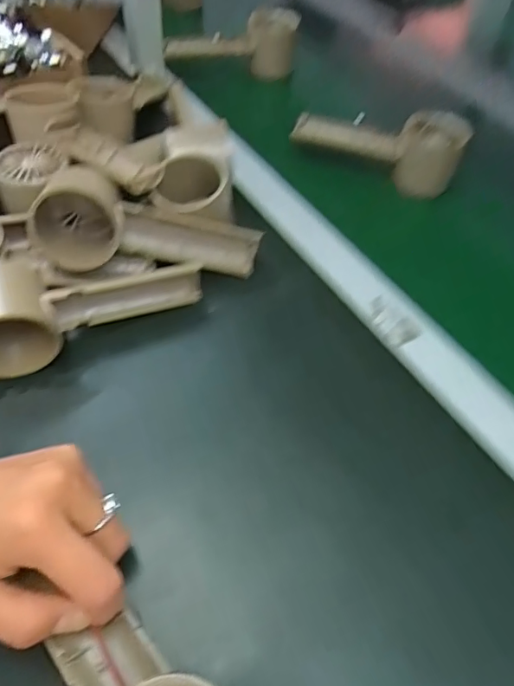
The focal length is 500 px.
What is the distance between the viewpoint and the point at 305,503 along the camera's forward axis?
41.2 centimetres

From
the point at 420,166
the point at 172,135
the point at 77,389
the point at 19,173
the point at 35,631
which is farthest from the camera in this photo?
the point at 420,166

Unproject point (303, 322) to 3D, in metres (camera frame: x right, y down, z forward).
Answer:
(0.035, -0.016, 0.381)

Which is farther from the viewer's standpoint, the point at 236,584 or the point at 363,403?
the point at 236,584

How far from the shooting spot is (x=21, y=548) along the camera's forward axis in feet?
0.659

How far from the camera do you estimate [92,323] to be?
35.1cm

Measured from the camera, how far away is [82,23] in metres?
0.568

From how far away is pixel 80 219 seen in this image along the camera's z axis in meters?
0.383

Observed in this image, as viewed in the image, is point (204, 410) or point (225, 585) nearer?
point (204, 410)

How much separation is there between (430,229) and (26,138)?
0.374m

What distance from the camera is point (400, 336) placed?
1.210 feet

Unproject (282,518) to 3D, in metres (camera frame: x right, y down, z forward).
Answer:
(0.021, 0.146, 0.415)

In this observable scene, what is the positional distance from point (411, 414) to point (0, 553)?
28.2 cm

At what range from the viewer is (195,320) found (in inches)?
14.58

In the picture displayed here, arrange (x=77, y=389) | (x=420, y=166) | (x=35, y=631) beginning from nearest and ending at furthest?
(x=35, y=631), (x=77, y=389), (x=420, y=166)

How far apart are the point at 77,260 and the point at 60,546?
0.231 metres

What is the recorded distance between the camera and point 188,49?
0.583 meters

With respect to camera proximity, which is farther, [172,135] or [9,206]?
[172,135]

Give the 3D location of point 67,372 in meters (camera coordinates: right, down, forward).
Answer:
(-0.127, 0.019, 0.333)

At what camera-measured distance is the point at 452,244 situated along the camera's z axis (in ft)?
1.671

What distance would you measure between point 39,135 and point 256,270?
0.202 meters

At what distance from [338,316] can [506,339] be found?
0.273 m

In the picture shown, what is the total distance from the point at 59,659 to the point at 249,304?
9.78 inches
